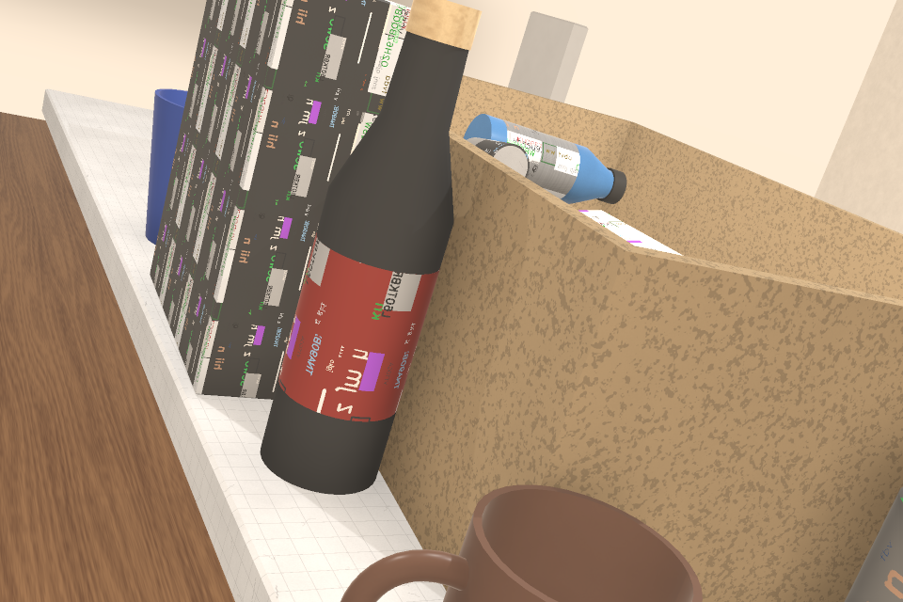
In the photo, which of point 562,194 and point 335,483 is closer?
point 335,483

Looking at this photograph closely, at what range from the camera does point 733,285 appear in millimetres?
344

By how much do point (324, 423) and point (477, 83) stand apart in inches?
21.81

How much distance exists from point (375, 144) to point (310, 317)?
0.276 feet

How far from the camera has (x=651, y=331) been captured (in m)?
0.34

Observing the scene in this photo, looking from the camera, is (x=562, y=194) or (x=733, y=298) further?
(x=562, y=194)

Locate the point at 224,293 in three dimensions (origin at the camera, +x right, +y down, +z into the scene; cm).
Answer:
(-11.8, -0.4, 48.6)

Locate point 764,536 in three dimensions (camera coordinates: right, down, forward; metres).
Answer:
(0.136, 0.102, 0.407)

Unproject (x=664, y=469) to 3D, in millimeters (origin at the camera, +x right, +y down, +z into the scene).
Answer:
(84, 66, 368)

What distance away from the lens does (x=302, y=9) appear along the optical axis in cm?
44.6

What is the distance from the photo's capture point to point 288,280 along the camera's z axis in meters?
0.50

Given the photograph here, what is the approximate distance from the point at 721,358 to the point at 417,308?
0.14m

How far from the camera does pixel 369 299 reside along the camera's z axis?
0.42m

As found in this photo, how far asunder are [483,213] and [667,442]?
13.0cm

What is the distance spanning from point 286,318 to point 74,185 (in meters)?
0.46

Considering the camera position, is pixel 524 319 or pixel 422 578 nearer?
pixel 422 578

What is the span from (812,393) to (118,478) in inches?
70.76

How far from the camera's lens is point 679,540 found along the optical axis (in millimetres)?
387

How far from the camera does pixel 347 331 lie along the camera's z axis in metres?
0.42

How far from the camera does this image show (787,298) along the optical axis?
1.171 ft

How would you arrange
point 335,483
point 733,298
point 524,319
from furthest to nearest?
point 335,483 > point 524,319 > point 733,298

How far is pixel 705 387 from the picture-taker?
35.9cm

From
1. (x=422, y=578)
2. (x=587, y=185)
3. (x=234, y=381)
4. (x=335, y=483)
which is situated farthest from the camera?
(x=587, y=185)
